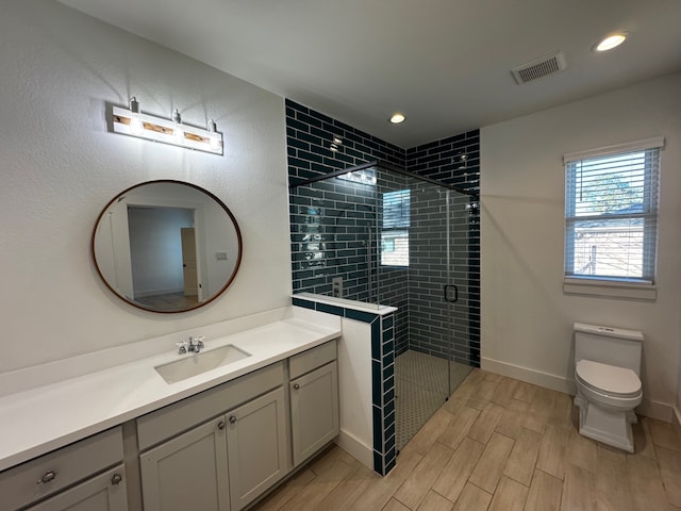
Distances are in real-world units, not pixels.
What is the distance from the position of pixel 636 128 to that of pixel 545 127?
0.61 metres

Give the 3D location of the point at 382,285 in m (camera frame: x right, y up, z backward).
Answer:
(0.32, -0.23, -2.07)

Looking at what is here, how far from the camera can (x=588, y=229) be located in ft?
7.85

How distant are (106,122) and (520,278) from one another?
3.44 m

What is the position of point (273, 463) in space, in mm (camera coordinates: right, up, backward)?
(-378, -1182, -1553)

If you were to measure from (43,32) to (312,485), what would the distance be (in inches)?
110

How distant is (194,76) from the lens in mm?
1763

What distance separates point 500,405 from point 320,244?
2.14m

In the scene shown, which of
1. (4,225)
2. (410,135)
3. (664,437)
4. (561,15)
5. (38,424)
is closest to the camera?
(38,424)

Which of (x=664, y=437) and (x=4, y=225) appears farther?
(x=664, y=437)

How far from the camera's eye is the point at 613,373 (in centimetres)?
205

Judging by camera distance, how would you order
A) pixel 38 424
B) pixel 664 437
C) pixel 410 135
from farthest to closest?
pixel 410 135
pixel 664 437
pixel 38 424

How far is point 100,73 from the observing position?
56.6 inches

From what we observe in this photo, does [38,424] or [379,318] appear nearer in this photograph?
[38,424]

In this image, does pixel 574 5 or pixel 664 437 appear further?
pixel 664 437

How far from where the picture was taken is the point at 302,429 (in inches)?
66.8

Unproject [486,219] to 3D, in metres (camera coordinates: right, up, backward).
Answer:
(1.57, 0.38, -2.93)

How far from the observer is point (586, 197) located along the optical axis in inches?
94.0

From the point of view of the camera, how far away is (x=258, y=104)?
208 cm

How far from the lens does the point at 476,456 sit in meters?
1.88

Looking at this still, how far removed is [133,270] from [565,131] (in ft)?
11.6

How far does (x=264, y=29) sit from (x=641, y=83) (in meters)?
2.84

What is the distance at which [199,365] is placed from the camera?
5.41 feet
